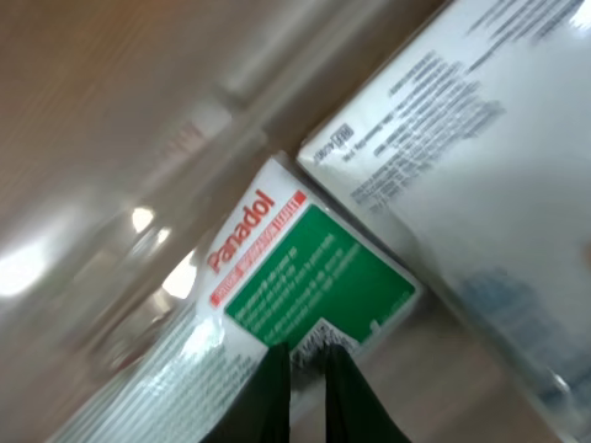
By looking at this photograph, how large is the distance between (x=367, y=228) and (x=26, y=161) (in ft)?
0.387

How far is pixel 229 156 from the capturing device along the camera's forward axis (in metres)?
0.132

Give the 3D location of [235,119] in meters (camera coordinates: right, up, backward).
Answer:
(-0.019, 0.032, -0.129)

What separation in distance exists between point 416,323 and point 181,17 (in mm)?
126

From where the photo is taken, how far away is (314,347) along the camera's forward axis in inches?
3.89

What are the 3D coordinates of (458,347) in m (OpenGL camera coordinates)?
(0.058, -0.045, -0.140)

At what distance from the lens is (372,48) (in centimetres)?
12.1

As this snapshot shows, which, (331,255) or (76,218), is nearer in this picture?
(331,255)

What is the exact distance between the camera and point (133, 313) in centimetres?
14.6

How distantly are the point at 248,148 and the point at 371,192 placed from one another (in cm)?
5.6

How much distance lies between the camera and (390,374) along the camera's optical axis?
5.69 inches

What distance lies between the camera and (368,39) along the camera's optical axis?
0.121 meters

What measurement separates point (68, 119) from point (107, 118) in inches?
0.52

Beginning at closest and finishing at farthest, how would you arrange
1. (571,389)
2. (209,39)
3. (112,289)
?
(571,389) < (209,39) < (112,289)

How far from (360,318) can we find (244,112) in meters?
0.074

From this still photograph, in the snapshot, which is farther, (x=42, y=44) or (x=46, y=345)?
(x=46, y=345)

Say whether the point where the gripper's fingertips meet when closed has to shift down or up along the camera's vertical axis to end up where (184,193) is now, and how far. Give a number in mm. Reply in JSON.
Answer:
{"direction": "up", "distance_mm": 43}

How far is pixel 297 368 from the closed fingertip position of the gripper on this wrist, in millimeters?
7

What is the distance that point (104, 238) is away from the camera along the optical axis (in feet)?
0.462

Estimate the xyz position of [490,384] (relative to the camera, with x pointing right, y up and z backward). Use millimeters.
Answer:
(72, -60, -143)

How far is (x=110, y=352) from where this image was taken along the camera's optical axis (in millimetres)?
150

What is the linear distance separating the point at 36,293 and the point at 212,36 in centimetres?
11.0

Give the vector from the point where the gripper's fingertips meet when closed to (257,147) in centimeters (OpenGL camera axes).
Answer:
(-1.5, 5.8, -3.5)

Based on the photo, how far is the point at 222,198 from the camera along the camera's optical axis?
0.135 m

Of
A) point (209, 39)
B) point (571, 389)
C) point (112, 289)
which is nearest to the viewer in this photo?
point (571, 389)

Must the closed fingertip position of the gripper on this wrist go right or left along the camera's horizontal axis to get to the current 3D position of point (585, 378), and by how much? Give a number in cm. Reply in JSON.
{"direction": "right", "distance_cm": 6.5}

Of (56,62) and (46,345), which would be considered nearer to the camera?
(56,62)
